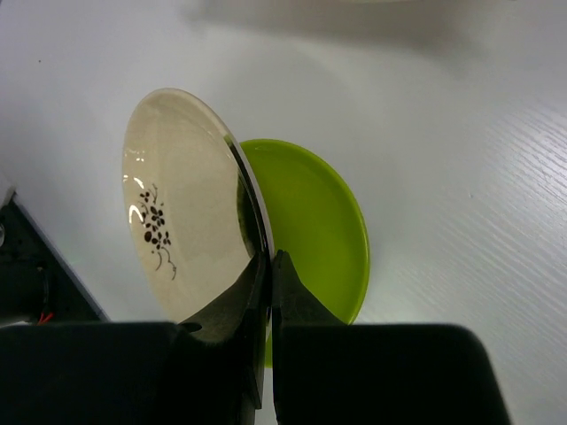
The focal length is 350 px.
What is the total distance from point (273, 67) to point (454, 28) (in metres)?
0.115

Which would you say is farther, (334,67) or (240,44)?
(240,44)

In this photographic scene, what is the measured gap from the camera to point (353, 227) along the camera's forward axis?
0.706ft

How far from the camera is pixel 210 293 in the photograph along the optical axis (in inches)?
7.83

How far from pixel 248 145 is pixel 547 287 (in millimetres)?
192

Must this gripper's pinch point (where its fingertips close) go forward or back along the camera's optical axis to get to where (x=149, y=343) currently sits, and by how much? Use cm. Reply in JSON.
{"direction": "back", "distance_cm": 11.7}

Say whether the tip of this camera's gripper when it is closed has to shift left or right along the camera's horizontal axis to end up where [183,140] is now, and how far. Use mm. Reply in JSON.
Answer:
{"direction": "left", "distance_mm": 47}

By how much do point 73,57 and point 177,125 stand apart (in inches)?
9.62

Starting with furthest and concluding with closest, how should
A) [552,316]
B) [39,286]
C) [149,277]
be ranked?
1. [39,286]
2. [149,277]
3. [552,316]

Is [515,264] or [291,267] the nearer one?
[291,267]

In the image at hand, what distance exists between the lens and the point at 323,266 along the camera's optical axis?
8.86 inches

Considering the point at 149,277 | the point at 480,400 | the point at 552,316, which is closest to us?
the point at 480,400

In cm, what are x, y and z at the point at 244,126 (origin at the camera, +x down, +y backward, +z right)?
(-6.5, -25.6, -3.0)

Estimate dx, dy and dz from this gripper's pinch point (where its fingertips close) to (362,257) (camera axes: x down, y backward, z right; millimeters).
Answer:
(6, -64, 52)

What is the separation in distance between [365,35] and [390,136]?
66mm

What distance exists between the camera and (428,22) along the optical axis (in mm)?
203

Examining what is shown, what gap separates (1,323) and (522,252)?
409mm

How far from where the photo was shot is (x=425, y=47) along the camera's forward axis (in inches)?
8.04

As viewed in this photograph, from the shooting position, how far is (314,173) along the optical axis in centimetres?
22.5

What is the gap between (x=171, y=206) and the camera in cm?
20.5

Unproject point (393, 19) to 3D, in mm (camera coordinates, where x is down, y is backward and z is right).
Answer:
(-119, -211, 66)

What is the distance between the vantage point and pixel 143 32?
0.296 meters

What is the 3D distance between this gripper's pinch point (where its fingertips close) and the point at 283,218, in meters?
0.089

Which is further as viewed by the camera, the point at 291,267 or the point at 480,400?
the point at 291,267

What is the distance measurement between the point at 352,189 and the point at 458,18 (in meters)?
0.114

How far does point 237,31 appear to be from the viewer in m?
0.257

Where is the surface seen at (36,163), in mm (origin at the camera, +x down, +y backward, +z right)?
(-54, -364, -261)
